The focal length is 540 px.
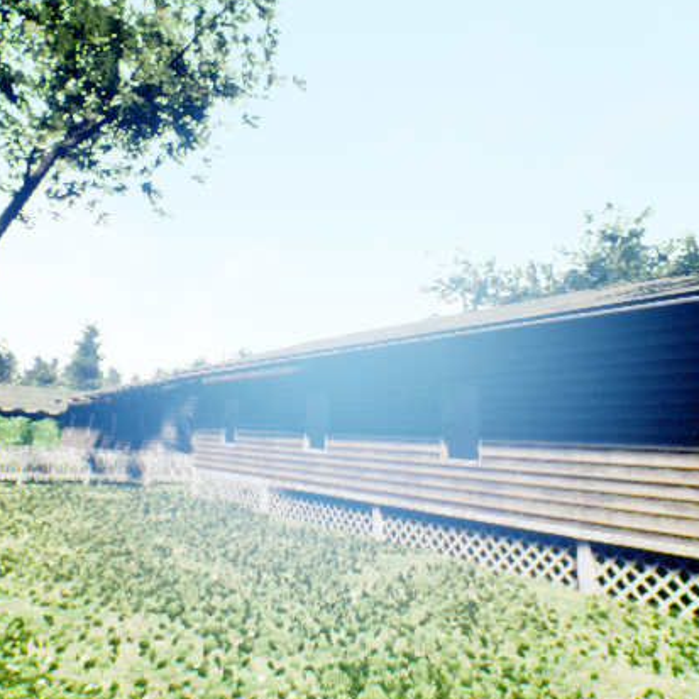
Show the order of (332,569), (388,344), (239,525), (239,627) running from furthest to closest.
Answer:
(239,525), (388,344), (332,569), (239,627)

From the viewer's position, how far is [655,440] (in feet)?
28.6

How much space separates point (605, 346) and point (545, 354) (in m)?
1.10

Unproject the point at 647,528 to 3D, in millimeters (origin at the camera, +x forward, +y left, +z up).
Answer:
(8685, -4537, -2713)

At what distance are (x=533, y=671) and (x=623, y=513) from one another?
400 centimetres

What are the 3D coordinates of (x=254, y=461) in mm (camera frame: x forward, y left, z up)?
(17554, 3052, -3525)

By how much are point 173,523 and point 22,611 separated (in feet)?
21.0

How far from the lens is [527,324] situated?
9304mm

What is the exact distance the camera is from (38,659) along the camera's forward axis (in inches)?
212

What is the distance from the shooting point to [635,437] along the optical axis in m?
8.97

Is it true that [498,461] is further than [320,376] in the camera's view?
No

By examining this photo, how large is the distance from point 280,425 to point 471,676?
1166 centimetres

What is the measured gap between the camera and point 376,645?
6.38 m

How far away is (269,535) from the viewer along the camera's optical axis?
12.8 m

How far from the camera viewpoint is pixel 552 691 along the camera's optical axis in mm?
5406

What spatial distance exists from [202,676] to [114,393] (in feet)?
94.3

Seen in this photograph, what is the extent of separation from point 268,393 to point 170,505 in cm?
435

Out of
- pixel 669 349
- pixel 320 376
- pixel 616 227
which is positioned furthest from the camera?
pixel 616 227

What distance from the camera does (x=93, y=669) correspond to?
5264mm

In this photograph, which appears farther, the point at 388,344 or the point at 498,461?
the point at 388,344

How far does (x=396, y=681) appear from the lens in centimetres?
536

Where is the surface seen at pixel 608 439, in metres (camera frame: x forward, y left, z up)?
(9.28, -4.28, -1.46)

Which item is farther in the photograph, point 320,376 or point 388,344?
point 320,376
